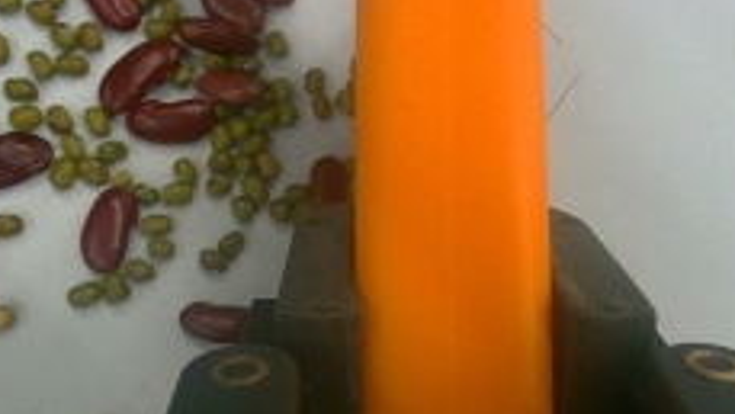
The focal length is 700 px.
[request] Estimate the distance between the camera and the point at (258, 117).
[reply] 13.6 centimetres.
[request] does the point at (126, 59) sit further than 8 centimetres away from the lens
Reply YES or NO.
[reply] YES.
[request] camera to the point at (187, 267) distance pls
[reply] 12.8 centimetres.
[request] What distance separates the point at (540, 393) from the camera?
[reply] 6.3 centimetres.
